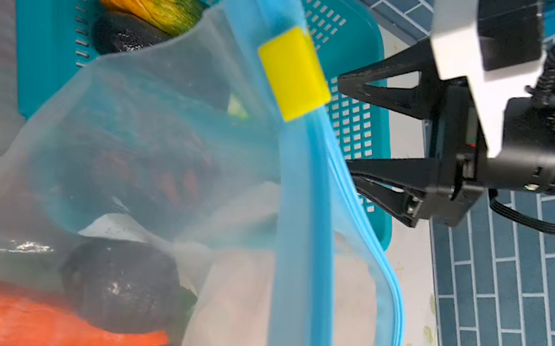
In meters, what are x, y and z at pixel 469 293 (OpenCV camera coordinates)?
(0.384, 0.226, 0.709)

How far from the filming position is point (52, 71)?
253 millimetres

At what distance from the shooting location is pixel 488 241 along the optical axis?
0.702m

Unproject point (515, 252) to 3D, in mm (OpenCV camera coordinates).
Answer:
(439, 138, 662)

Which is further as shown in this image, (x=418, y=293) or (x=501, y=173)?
(x=418, y=293)

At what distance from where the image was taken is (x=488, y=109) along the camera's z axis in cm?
20.2

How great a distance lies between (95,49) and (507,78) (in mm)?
310

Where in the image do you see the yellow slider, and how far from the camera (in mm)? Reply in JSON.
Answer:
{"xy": [293, 72], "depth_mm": 89}

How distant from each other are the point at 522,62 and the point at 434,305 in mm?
612

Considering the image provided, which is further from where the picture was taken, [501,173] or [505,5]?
[501,173]

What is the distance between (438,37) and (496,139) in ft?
0.243

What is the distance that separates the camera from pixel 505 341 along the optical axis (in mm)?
647

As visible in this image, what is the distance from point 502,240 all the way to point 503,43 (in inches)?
24.54

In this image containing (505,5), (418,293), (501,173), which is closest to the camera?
(505,5)

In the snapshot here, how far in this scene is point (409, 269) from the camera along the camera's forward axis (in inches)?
25.85

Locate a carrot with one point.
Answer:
(40, 324)

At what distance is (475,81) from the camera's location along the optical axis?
19.2cm

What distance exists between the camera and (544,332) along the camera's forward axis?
1.976 ft

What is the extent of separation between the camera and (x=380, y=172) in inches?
9.23
